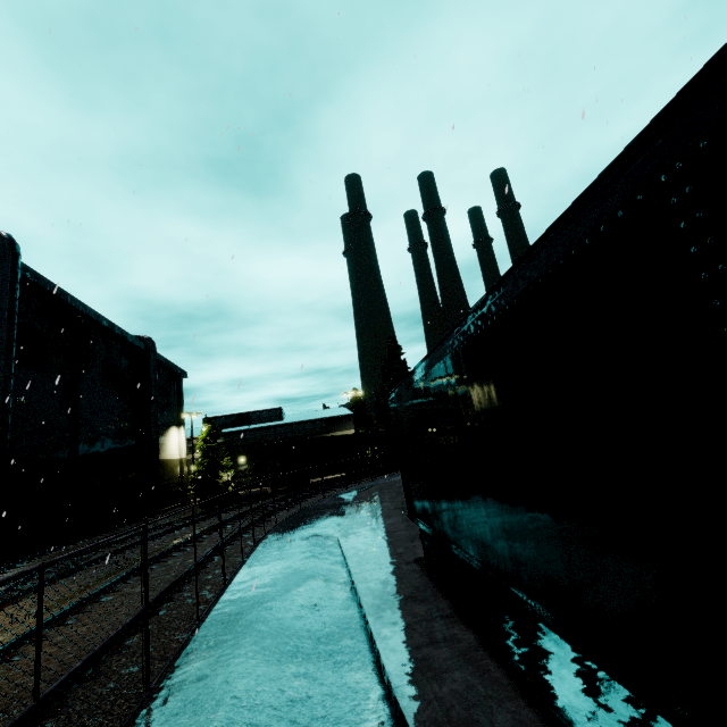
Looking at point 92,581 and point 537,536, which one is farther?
point 92,581

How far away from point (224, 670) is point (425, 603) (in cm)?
307

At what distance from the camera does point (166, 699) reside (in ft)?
15.3

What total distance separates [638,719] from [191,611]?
7.40m

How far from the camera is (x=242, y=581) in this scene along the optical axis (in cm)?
908

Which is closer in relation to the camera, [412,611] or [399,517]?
[412,611]

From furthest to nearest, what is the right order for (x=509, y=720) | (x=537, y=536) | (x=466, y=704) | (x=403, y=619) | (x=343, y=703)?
(x=403, y=619)
(x=343, y=703)
(x=466, y=704)
(x=509, y=720)
(x=537, y=536)

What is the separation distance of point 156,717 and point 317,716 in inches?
75.5

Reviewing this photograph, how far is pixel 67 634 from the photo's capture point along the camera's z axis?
6977 mm

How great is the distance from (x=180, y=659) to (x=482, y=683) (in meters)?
4.65

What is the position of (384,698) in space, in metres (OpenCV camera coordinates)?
(0.26, 4.15, 4.51)

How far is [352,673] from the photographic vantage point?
5.12 meters

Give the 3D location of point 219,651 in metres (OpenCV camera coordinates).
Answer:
(-2.25, 4.50, 5.68)

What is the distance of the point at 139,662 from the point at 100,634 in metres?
2.02

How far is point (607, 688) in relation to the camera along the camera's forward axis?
11.3 feet

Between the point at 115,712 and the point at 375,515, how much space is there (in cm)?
1047

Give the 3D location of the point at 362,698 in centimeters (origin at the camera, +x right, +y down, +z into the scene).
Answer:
(-1, 421, 457)

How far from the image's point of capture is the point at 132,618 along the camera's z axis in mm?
4516

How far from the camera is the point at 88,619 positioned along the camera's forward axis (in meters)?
7.61

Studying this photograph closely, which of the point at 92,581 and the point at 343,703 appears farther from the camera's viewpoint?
the point at 92,581

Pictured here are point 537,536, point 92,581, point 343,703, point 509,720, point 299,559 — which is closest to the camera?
point 537,536

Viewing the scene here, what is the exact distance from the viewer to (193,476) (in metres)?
41.6

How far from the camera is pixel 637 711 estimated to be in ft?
10.3
